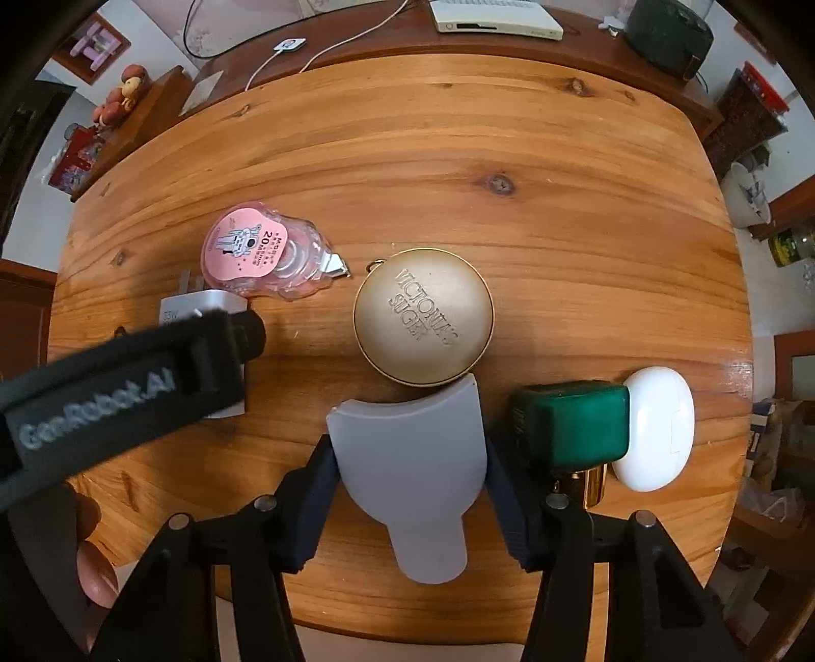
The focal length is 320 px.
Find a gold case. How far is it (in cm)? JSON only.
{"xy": [422, 316], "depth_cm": 11.0}
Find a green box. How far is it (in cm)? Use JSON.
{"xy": [570, 425], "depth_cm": 8.4}
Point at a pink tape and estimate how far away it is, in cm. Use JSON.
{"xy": [254, 254], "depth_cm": 11.9}
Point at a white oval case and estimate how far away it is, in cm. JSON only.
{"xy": [654, 428], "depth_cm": 9.4}
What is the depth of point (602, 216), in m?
0.121
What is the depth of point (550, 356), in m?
0.121
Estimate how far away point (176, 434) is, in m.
0.139
